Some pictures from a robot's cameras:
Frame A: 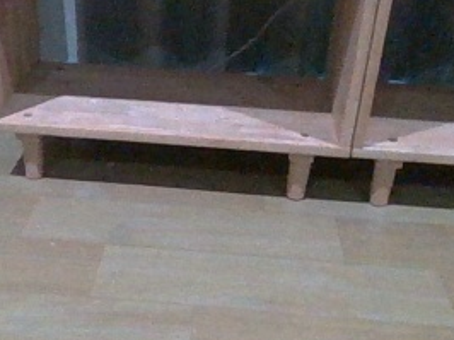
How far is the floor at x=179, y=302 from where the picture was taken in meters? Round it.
Looking through the camera, the floor at x=179, y=302 is about 0.92 meters away.
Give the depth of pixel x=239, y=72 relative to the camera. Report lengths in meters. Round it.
The photo places pixel x=239, y=72 at a depth of 1.39 meters.
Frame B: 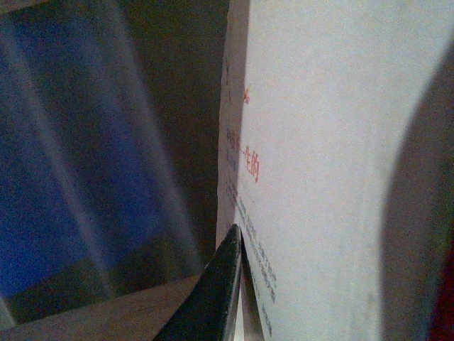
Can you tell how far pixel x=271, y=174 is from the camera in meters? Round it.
The depth of pixel x=271, y=174 is 0.08 meters.
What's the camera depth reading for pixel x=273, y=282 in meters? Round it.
The distance from the camera to pixel x=273, y=282 is 0.07 meters.
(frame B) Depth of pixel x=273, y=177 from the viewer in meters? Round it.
The z-distance from the camera to pixel x=273, y=177 is 0.07 meters.
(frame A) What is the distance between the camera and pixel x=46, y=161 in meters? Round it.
Seen from the camera, pixel x=46, y=161 lies at a depth of 1.23 meters.
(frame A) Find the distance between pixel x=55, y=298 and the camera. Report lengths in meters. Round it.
Pixel x=55, y=298 has a depth from the camera of 0.90 meters.
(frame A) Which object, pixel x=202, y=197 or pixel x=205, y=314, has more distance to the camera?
Between pixel x=202, y=197 and pixel x=205, y=314, the one lying at greater depth is pixel x=202, y=197.
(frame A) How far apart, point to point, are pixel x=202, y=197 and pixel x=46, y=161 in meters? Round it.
As the crow flies, pixel x=202, y=197 to pixel x=46, y=161 is 0.30 meters.
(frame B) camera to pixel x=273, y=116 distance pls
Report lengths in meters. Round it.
The photo places pixel x=273, y=116 at a depth of 0.07 meters.
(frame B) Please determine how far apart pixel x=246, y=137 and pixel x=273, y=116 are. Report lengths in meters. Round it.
The estimated distance from pixel x=273, y=116 to pixel x=246, y=137 is 0.02 meters.
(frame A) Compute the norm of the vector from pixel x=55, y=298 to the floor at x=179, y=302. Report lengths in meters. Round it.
The Euclidean distance from pixel x=55, y=298 to the floor at x=179, y=302 measures 0.17 meters.
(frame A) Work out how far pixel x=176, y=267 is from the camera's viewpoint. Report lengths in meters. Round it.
In camera coordinates, pixel x=176, y=267 has a depth of 0.98 meters.
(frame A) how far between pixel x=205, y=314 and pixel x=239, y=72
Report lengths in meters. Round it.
distance from pixel x=205, y=314 to pixel x=239, y=72 is roughly 0.63 meters
